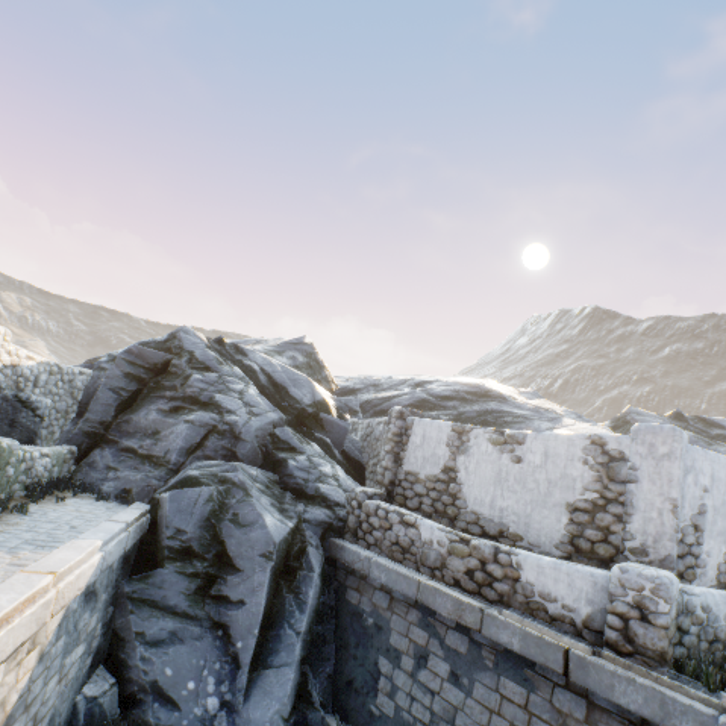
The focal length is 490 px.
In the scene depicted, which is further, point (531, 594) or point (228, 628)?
point (228, 628)

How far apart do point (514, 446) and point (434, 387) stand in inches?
554

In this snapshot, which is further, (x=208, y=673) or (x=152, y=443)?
(x=152, y=443)

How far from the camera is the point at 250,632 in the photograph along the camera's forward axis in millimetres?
9044

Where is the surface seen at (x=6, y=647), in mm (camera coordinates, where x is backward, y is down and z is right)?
(-4645, 2665, -3284)

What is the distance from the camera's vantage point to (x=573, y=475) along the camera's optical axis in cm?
800

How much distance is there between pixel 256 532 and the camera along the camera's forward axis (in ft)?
32.5

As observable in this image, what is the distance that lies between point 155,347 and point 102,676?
8.73m

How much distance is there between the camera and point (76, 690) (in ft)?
25.1

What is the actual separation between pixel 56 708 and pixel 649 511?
885cm

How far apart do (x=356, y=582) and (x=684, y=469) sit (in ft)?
21.5

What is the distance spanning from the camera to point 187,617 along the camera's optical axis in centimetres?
912

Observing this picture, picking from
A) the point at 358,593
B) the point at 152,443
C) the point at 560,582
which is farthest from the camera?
the point at 152,443

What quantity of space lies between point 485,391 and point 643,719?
1916cm

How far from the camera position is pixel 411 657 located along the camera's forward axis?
8242 mm

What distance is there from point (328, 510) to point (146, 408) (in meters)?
5.60

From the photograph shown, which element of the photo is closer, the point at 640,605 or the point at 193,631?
the point at 640,605

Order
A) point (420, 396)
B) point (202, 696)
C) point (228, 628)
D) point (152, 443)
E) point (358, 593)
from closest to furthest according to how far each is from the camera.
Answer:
point (202, 696) → point (228, 628) → point (358, 593) → point (152, 443) → point (420, 396)

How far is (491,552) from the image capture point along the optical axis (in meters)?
7.86

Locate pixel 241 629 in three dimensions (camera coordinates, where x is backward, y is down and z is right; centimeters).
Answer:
(-910, 504, -224)

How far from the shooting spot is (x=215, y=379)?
13.1 metres

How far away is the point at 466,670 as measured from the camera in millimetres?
7373

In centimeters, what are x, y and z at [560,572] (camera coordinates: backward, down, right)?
(-683, 309, 290)
